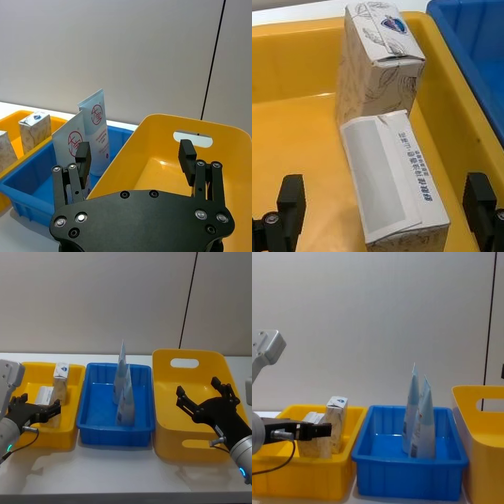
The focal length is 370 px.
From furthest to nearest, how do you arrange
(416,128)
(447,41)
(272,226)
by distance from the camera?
(416,128)
(447,41)
(272,226)

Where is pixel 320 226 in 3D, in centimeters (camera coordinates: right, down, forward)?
(-4.0, 6.9, 25.2)

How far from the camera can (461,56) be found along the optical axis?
0.270m

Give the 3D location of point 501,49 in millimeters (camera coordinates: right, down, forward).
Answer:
(119, -73, 362)

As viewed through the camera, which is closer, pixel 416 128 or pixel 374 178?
pixel 374 178

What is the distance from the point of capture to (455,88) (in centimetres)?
24.8

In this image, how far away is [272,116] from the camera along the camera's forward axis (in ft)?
1.036

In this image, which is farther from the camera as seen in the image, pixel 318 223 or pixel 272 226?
pixel 318 223

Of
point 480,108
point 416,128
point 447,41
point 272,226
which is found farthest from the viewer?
point 416,128

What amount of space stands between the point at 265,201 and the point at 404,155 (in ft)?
0.469

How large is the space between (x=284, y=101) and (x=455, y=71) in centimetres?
15.3

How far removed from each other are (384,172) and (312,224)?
0.119 m

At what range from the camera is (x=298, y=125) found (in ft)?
1.020

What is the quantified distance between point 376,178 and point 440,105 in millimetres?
136

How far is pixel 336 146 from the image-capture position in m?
0.299

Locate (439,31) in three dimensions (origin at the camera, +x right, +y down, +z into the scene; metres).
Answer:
(0.047, -0.072, 0.289)

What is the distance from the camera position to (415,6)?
42.2cm

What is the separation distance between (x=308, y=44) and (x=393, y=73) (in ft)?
0.366

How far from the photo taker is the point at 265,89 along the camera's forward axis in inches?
12.45

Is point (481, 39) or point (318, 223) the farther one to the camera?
point (481, 39)

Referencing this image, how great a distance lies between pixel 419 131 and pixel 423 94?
3.1 cm

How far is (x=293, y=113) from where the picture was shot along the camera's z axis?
31.9 centimetres

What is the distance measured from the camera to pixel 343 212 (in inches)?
10.23
